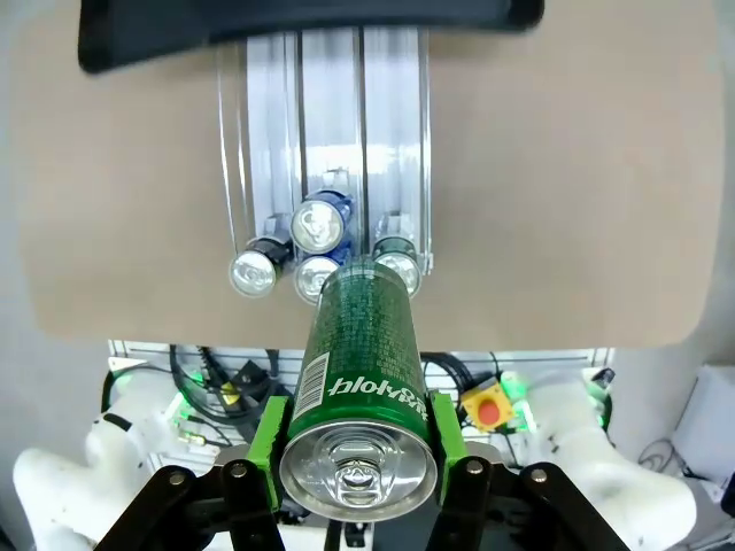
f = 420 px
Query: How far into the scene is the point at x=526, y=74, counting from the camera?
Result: 44.7cm
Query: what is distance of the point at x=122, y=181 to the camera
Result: 52.4cm
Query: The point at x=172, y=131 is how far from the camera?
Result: 49.7cm
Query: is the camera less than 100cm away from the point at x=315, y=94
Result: yes
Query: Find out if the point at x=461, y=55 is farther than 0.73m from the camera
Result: no
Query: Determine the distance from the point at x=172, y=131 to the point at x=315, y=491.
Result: 53.2cm
